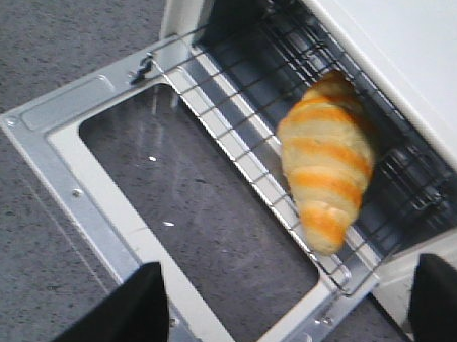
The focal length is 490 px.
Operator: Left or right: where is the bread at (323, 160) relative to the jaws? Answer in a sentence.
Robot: To grasp the bread at (323, 160), the jaws have to slide right.
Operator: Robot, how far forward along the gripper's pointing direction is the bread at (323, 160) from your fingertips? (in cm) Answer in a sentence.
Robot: The approach-axis offset between the TCP and the bread at (323, 160) is 23.6 cm.
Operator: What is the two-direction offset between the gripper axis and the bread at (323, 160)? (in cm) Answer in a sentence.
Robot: The in-plane displacement from the gripper axis to the bread at (323, 160) amounts to 2.4 cm to the right and 5.5 cm down.
